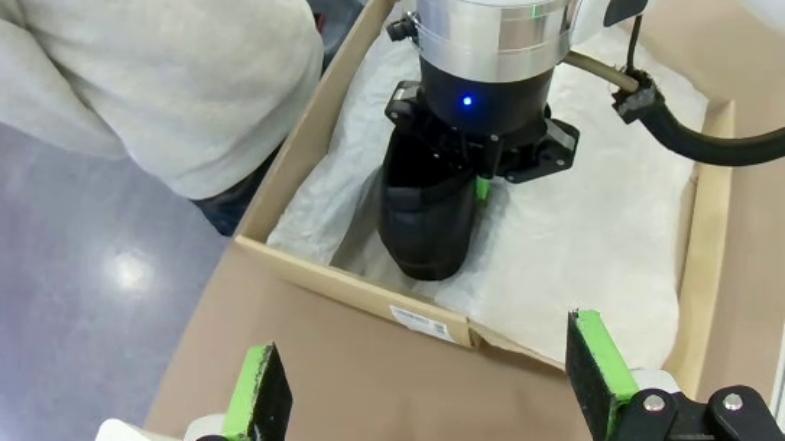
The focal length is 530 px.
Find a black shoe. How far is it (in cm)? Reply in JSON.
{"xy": [425, 194], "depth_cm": 35.0}
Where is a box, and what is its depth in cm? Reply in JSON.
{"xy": [701, 242], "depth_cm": 46.4}
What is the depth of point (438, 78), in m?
0.260
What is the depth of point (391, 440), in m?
0.444
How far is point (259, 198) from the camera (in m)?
0.459
